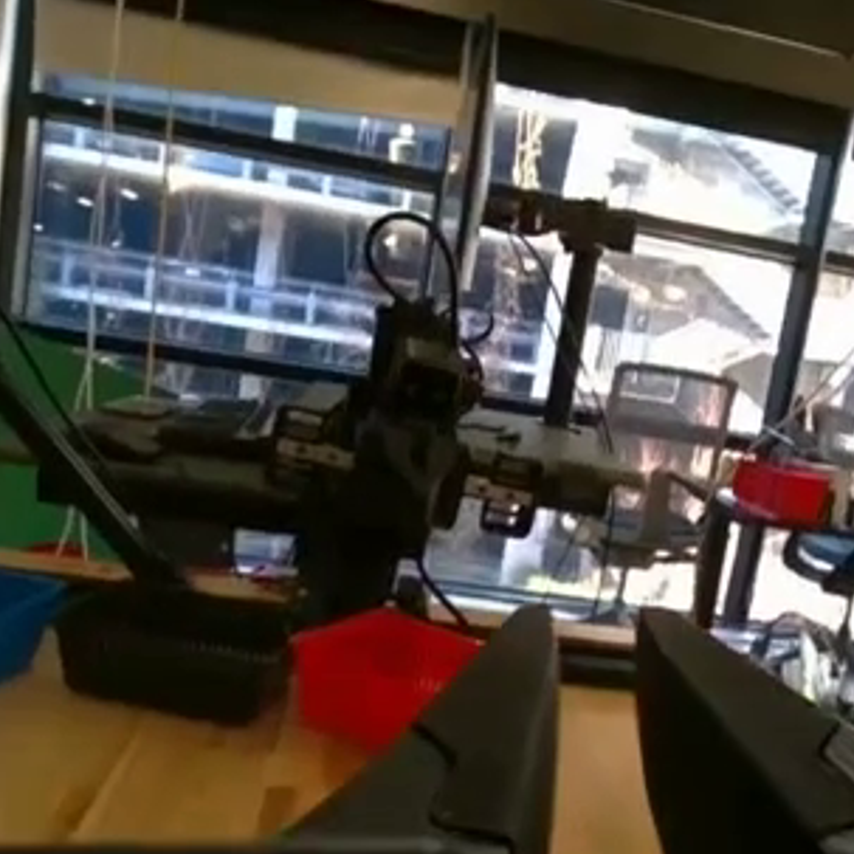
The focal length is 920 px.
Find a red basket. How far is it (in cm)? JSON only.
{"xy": [373, 706], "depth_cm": 60.5}
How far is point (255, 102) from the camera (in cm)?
326.3
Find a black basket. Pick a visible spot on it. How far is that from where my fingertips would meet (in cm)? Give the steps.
Where the fingertips would meet: pixel (608, 640), depth ≈ 10.9 cm
Black basket: pixel (178, 652), depth ≈ 60.0 cm
Forward = object depth - fingertip depth = 60.0 - 10.9 = 49.1 cm
Right of the fingertips ≈ -23.6 cm
Down from the fingertips ≈ 9.2 cm
Distance = √(forward² + right² + down²) = √(49.1² + (-23.6)² + 9.2²) = 55.2 cm
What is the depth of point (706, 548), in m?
2.855
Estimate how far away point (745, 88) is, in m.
3.609
